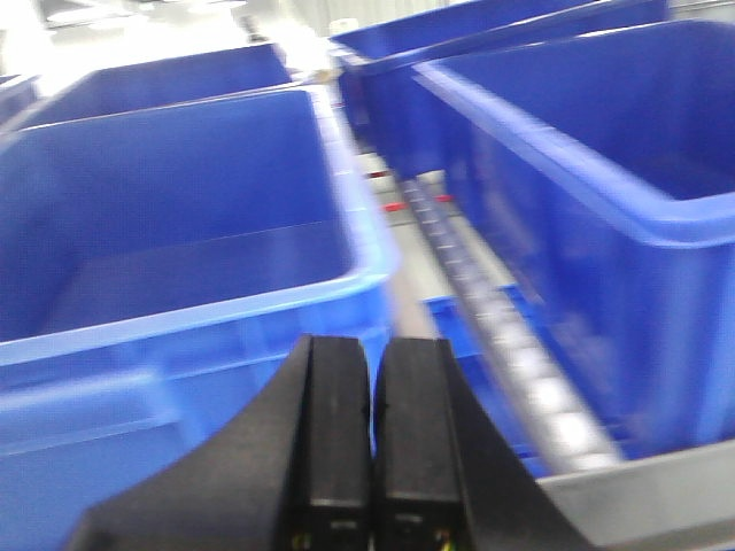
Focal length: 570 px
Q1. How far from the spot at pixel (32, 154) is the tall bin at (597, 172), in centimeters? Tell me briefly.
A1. Roughly 52.2cm.

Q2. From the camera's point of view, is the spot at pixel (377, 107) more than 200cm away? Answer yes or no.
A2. No.

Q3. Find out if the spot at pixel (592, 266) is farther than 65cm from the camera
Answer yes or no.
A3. No.

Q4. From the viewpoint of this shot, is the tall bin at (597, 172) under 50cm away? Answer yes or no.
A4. Yes.

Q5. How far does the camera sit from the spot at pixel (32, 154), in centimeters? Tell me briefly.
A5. I'd estimate 56.6cm.

